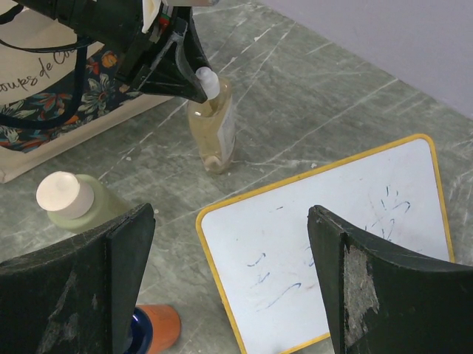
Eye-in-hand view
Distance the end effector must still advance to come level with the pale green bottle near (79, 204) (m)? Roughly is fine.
0.10 metres
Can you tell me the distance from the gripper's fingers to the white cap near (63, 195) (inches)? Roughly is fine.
10 inches
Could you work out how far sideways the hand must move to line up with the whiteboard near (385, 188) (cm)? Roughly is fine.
Right: 17 centimetres
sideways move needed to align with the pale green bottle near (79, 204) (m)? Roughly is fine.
Left: 0.18 metres
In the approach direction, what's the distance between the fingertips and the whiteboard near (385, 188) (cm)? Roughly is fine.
13 centimetres
